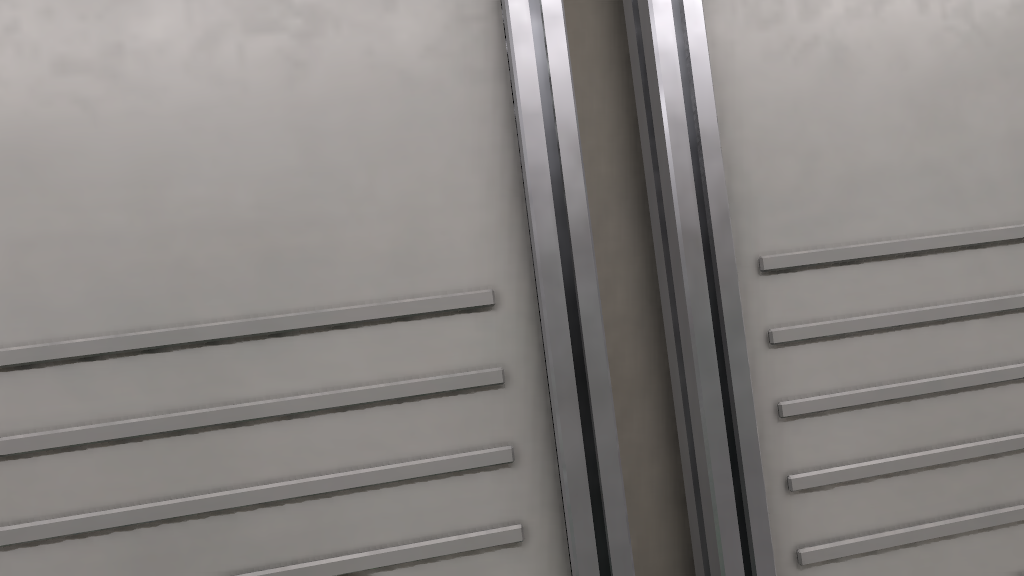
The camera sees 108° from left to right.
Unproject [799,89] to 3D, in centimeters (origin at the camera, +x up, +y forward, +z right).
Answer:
(15.3, 28.9, 22.2)

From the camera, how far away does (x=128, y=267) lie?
0.244m

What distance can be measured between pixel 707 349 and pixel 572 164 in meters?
0.156

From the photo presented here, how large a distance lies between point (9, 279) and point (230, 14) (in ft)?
0.727

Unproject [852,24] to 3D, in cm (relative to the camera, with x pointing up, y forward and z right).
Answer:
(20.7, 29.4, 26.8)

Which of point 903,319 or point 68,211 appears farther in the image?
point 903,319

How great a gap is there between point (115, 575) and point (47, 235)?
0.222 m

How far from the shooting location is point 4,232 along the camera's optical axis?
238 mm

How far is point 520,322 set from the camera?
0.266 m

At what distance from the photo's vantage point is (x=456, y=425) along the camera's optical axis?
0.855 ft

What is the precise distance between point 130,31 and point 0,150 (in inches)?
4.36

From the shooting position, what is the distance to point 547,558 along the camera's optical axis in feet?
0.867

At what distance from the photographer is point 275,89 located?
0.255 m

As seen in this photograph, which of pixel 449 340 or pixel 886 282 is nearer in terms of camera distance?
pixel 449 340

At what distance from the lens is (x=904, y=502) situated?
290 millimetres

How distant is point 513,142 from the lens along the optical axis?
0.881ft

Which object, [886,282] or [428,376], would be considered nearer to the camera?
[428,376]

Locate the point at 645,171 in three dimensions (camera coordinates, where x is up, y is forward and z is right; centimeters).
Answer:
(9.1, 29.4, 10.5)

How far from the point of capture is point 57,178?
0.793ft

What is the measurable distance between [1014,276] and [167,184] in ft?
2.095

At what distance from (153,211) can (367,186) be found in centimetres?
13.8
